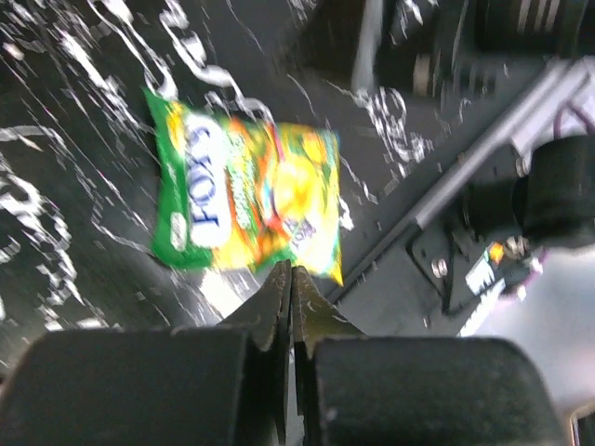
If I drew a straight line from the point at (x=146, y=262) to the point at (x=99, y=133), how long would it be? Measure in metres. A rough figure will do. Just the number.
0.10
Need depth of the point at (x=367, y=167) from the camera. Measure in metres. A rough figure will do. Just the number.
0.35
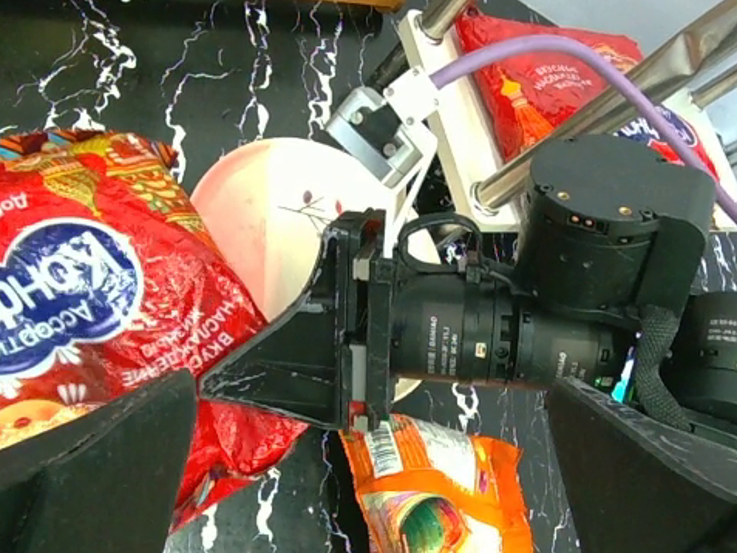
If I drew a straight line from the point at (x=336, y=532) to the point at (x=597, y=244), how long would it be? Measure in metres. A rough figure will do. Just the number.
0.25
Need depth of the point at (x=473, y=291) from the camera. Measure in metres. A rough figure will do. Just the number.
0.27
